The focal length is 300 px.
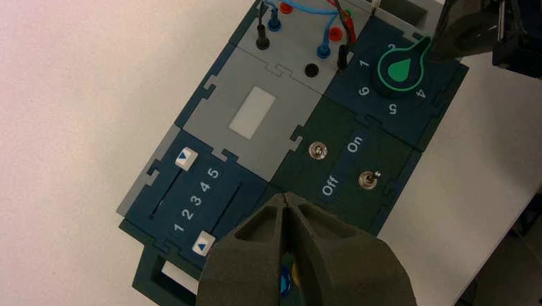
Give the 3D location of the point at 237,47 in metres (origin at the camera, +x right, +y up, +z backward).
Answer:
(-0.034, 0.105, -0.297)

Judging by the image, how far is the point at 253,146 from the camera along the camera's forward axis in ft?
0.93

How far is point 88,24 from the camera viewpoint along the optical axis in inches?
15.48

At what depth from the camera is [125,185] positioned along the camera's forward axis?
1.199 feet

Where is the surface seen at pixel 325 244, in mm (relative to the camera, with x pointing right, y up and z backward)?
(15, -26, -85)

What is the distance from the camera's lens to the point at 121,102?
0.38 metres

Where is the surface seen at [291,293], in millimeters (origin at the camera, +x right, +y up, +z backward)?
(18, -125, -264)

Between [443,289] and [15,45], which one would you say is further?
[15,45]

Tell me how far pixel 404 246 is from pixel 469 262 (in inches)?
3.06

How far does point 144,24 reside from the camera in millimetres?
393

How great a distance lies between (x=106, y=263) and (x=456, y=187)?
1.415 feet

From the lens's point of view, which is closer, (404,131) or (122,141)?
(404,131)

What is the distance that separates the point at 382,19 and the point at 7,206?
0.48 meters

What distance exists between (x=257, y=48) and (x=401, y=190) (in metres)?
0.19

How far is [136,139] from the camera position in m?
0.37

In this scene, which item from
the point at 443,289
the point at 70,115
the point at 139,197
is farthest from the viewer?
the point at 70,115

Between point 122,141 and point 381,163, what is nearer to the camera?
point 381,163

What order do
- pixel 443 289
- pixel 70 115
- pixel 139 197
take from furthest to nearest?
pixel 70 115 → pixel 443 289 → pixel 139 197

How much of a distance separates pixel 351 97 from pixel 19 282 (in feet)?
1.44

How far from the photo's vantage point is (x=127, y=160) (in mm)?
370

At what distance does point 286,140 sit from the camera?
0.933 ft

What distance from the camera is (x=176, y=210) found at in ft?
0.90

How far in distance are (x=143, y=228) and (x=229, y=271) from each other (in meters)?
0.23
